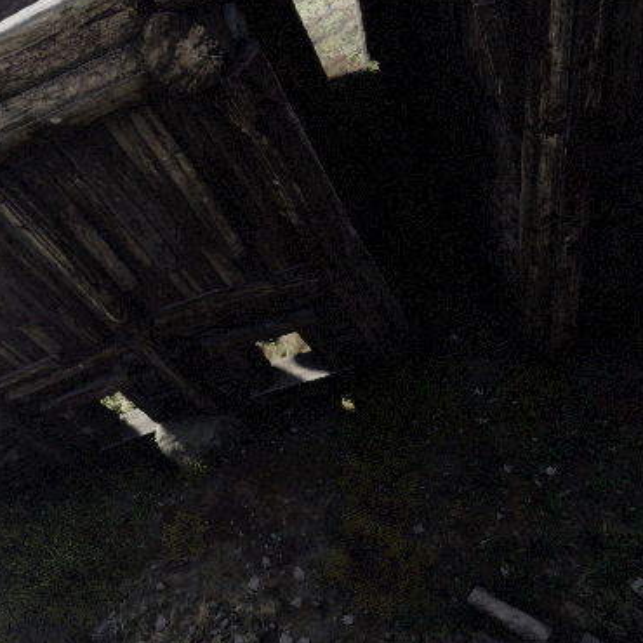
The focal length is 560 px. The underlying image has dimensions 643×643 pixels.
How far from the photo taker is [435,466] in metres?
6.28

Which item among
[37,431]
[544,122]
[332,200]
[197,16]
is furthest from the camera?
[37,431]

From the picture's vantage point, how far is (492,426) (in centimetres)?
643

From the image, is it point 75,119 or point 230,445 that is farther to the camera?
point 230,445

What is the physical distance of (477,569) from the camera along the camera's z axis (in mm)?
5422

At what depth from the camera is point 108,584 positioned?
622 cm

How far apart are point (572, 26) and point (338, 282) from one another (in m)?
2.75

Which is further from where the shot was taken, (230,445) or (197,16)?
(230,445)

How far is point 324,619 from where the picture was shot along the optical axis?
5.42m

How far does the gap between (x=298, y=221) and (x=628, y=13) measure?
2.86 m

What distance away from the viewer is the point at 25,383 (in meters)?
6.49

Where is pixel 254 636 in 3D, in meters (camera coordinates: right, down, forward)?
(-0.70, 3.27, 5.45)

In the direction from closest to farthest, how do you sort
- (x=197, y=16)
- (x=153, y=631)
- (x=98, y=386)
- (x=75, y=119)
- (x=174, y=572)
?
(x=197, y=16) < (x=75, y=119) < (x=153, y=631) < (x=174, y=572) < (x=98, y=386)

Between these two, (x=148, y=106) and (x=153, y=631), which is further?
(x=153, y=631)

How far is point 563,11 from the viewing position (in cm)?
431

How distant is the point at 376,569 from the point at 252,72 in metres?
4.74

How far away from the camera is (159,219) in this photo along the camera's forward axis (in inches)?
207

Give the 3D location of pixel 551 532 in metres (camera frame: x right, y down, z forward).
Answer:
(2.17, 2.05, 5.56)

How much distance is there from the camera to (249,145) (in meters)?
4.79

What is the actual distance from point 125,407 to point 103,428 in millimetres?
1110

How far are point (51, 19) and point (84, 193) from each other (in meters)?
1.43

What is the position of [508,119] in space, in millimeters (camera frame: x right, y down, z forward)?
(1510, -1663, 5090)

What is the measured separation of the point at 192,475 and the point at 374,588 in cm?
281
